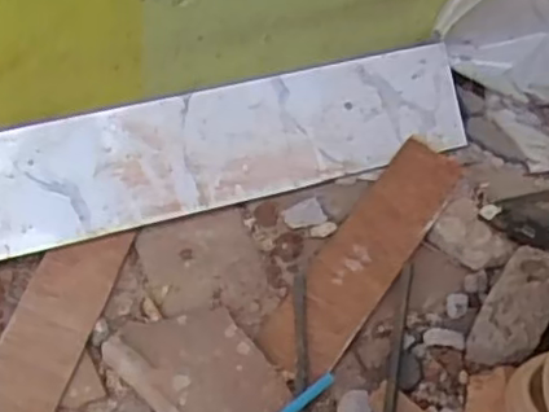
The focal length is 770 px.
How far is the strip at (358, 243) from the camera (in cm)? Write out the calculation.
Endpoints: (442, 154), (280, 368)
True size ≈ 21.9 cm
Size in pixels = √((442 − 280)² + (368 − 154)²) = 268 px
Depth = focal length × true size ÷ size in pixels = 770 × 21.9 ÷ 268 = 62.9 cm
